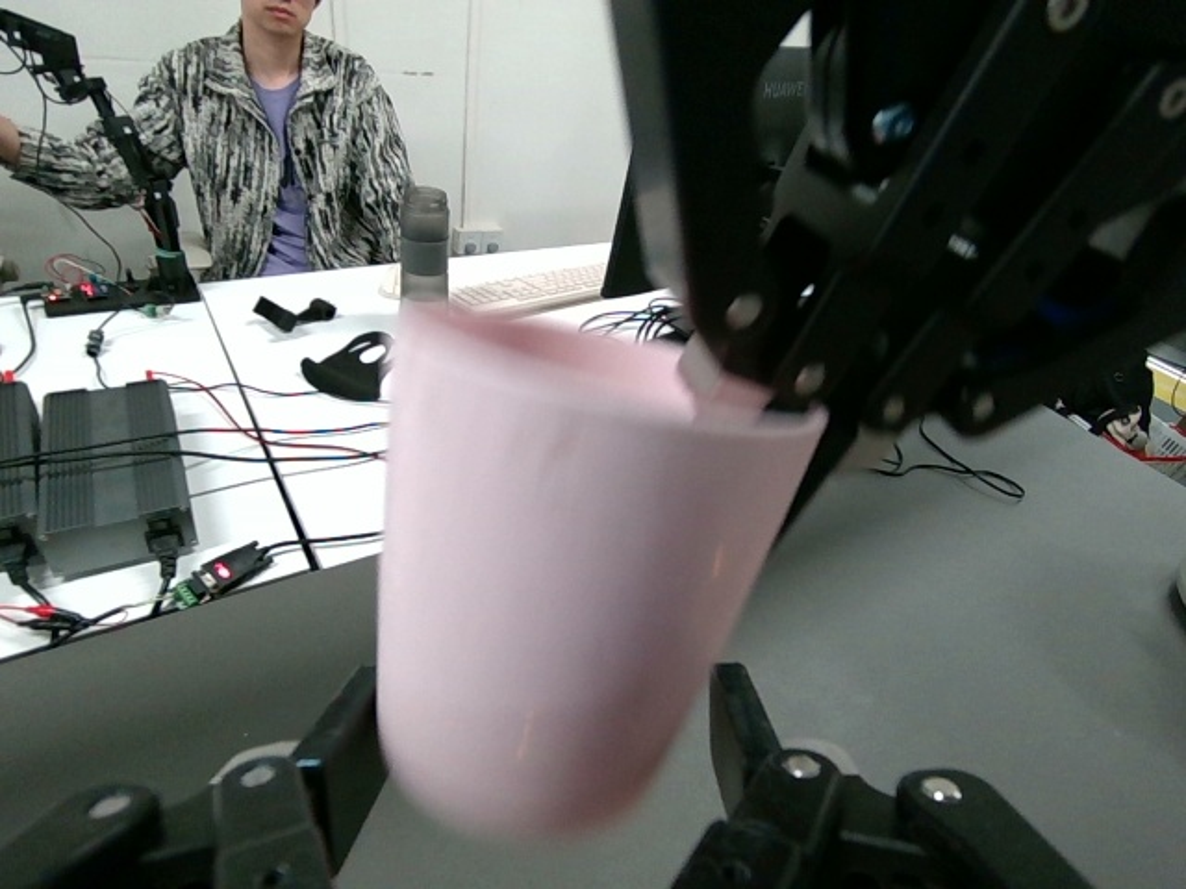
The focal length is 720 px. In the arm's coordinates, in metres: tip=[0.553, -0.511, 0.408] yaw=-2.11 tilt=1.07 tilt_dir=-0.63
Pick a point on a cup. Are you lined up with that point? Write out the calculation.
Cup: at (582, 519)
Where the gripper would land if lowered vertically: (554, 723)
Offset right in the picture ≈ -0.003 m
Offset up in the picture ≈ -0.025 m, after correcting for the viewing angle (in raw pixels, the point is above the landing spot)
Picture right, in the arm's axes = (cos(yaw), sin(yaw)) = (cos(-2.11), sin(-2.11)) = (-0.513, -0.858)
Picture up, in the arm's axes = (-sin(yaw), cos(yaw)) = (0.858, -0.513)
Move = offset right × picture right + offset up × picture up = -0.003 × (-0.513, -0.858) + (-0.025) × (0.858, -0.513) = (-0.020, 0.015) m
Target = tip + move = (0.553, -0.511) + (-0.020, 0.015) = (0.533, -0.496) m
Length of the move = √((-0.020)² + 0.015²) = 0.025 m
Lined up (within 0.02 m)? 0.025 ≥ 0.02, so no
